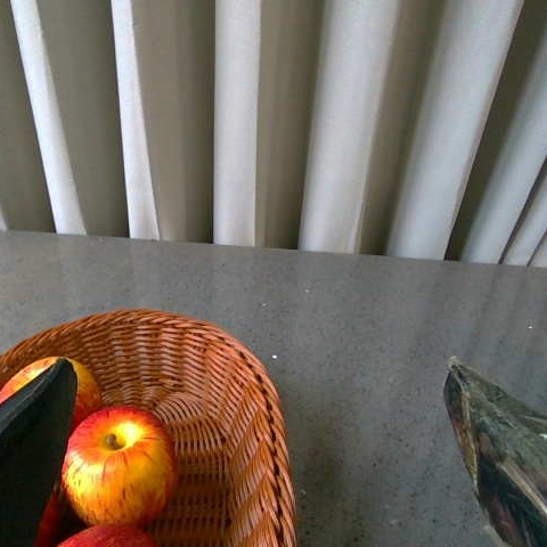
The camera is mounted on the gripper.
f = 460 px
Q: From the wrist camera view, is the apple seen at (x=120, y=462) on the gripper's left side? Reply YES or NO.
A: YES
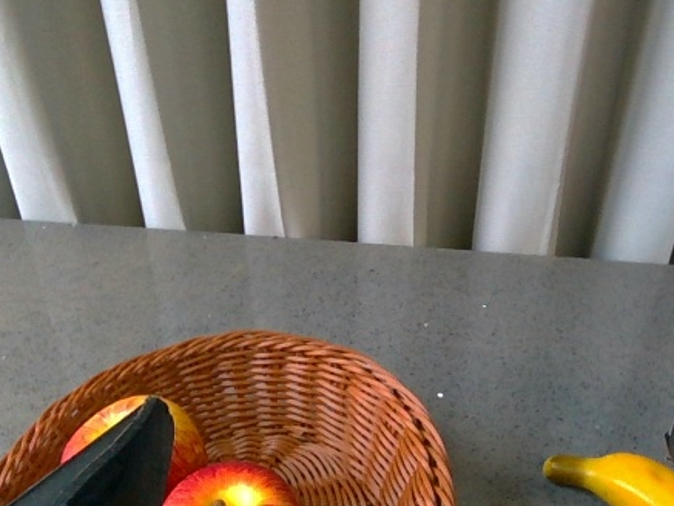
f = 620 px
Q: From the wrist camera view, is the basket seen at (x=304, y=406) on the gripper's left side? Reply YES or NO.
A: YES
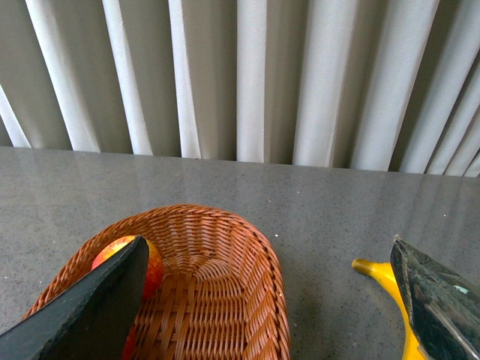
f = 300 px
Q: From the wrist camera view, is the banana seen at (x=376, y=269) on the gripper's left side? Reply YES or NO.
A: NO
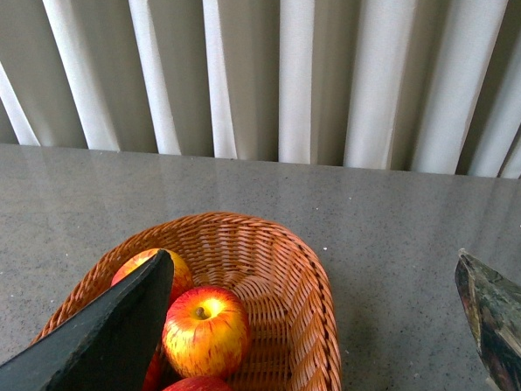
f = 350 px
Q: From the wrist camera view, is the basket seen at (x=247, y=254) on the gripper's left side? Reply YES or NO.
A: YES
